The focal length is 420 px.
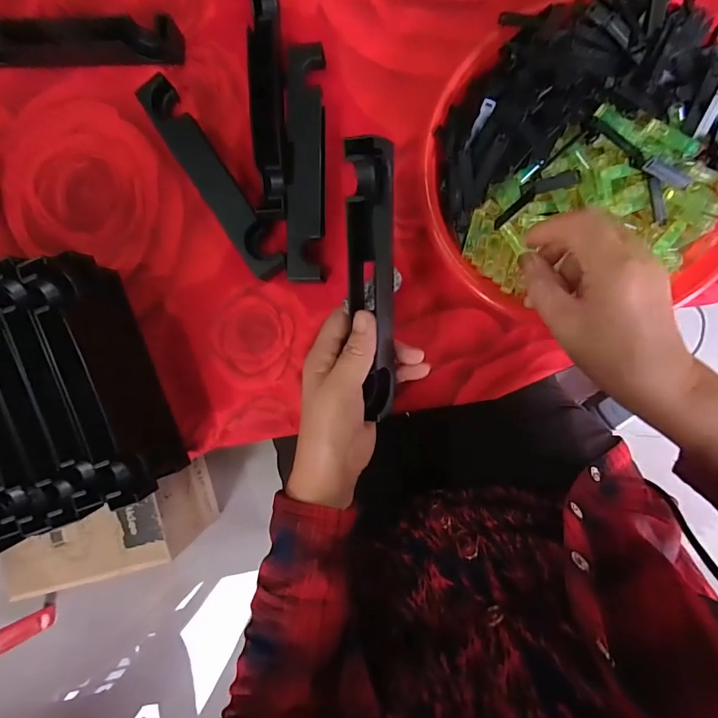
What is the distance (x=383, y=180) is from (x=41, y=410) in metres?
0.304

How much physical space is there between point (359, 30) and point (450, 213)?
0.186m

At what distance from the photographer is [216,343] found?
0.386 m

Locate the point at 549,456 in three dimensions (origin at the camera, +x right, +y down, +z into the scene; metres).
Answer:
(0.182, 0.093, 0.404)

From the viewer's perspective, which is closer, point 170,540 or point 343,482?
point 343,482

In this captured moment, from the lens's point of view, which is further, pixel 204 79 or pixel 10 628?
pixel 10 628

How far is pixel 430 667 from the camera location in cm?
24.6

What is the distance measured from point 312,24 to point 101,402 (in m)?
0.368

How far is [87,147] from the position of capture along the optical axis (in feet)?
1.327

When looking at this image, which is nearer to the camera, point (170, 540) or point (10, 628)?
point (170, 540)

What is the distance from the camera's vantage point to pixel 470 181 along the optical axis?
345 millimetres

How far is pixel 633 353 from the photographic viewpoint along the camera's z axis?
0.806 ft

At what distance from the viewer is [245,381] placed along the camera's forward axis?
0.381 m

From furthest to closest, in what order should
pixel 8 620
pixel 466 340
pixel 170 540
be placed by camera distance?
pixel 8 620 > pixel 170 540 > pixel 466 340

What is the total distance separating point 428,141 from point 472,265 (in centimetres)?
10.6

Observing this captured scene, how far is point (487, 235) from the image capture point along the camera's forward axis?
0.348 metres

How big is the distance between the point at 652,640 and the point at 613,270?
0.616 ft

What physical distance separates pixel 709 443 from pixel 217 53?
49.1 cm

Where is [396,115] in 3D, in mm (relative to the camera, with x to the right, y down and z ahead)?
(33, -211, 366)

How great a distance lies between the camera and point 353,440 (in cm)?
30.3

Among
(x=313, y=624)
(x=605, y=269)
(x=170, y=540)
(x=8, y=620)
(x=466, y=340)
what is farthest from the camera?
(x=8, y=620)

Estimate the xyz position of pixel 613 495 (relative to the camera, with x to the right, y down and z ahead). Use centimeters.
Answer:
(23.4, 12.6, 39.0)

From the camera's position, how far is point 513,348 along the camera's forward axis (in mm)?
367
